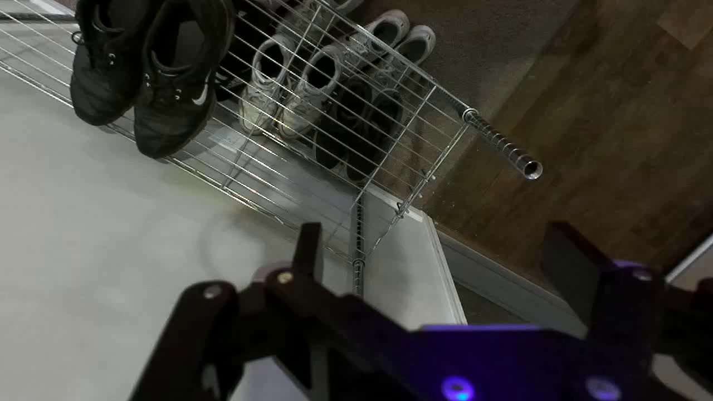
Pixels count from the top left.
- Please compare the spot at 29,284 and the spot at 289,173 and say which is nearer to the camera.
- the spot at 29,284
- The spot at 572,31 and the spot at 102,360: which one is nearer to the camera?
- the spot at 102,360
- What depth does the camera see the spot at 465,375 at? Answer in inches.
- about 2.9 inches
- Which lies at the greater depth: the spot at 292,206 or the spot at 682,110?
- the spot at 682,110
